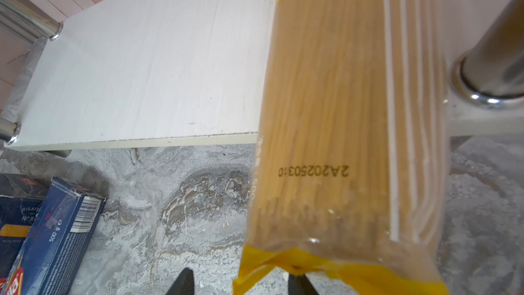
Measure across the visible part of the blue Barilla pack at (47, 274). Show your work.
Physical span ≈ 6.9 cm
Opposite edges: (14, 260), (71, 285)
Apparent span = sqrt((71 - 14)^2 + (285 - 260)^2) = 62 px
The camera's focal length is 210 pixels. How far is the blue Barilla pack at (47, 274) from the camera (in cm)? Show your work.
Depth = focal length * physical span / apparent span = 210 * 6.9 / 62 = 23.4 cm
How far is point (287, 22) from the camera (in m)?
0.12
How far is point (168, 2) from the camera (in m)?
0.21
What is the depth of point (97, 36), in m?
0.26
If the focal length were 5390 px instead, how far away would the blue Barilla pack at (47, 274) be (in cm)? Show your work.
Depth = focal length * physical span / apparent span = 5390 * 6.9 / 62 = 599.9 cm
